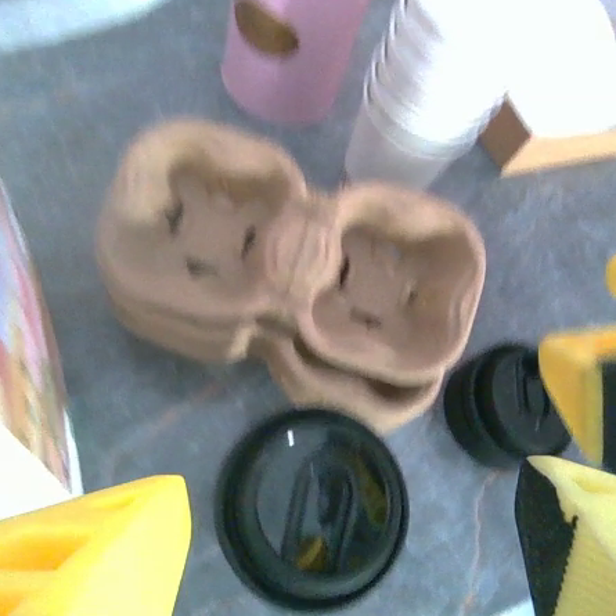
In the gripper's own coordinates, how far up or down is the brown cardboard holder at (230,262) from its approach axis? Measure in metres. down: 0.061
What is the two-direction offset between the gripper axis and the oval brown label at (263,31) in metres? left: 0.067 / up: 0.067
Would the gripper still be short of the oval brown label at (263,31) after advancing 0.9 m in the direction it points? no
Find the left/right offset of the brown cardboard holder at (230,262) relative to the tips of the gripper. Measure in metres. left: 0.075
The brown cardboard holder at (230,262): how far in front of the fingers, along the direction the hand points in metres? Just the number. 0.238
